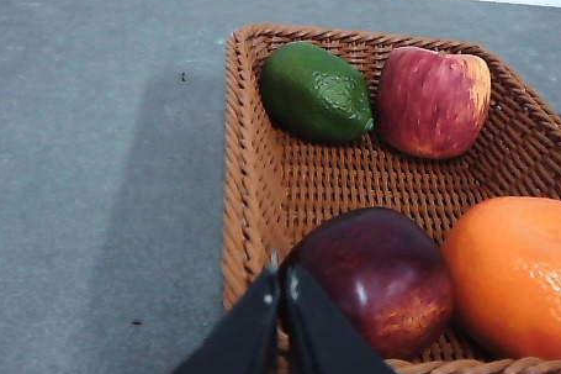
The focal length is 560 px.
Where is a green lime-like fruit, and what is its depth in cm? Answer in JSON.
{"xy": [315, 91], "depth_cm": 34.8}
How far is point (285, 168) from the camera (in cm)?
34.6
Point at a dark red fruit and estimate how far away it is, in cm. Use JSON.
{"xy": [371, 278], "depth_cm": 19.8}
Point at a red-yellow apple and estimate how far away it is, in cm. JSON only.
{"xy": [433, 103], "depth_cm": 33.5}
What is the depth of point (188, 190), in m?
0.34
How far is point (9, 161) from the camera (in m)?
0.34
